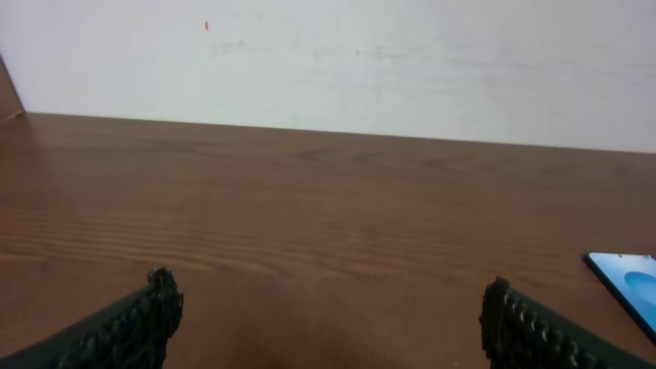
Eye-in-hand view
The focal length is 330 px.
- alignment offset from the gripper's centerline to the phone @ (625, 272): right: 30.6 cm, then down: 15.9 cm
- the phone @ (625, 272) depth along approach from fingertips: 19.7 cm
